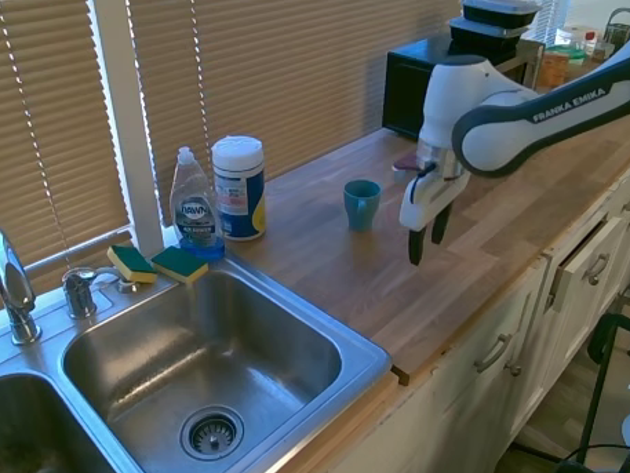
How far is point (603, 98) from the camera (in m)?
0.650
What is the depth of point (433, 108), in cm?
83.5
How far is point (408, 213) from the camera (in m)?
0.867
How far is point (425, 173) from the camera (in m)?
0.854
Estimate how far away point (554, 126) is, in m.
0.684
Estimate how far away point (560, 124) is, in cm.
68.0
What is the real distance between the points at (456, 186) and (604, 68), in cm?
33.6
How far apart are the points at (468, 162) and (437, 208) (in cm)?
17.7
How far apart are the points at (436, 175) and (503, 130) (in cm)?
18.0
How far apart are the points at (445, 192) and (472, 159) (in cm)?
18.3
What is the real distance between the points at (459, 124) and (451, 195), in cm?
21.8
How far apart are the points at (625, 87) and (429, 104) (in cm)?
26.7
